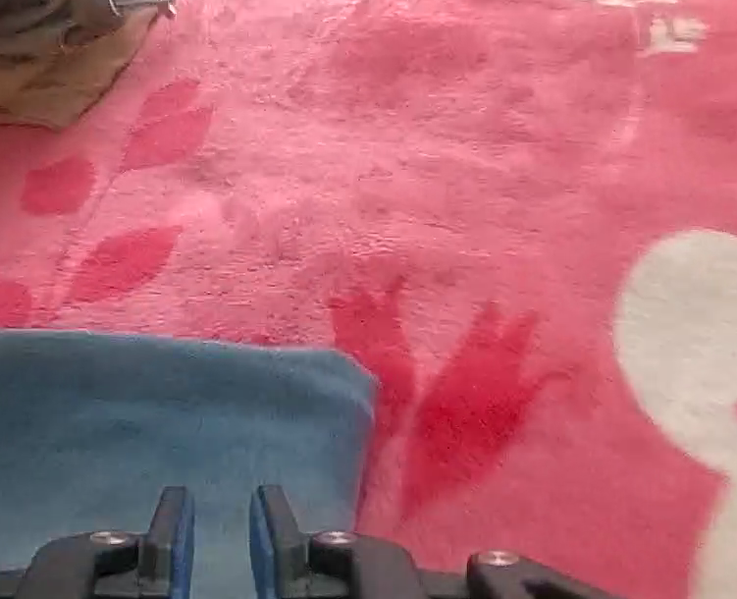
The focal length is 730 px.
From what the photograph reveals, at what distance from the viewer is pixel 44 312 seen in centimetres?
28.4

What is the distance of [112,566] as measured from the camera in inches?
3.59

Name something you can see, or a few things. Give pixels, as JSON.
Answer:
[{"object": "pink blanket", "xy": [500, 124]}]

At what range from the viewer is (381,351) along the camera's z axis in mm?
244

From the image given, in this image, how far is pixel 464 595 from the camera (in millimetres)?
90
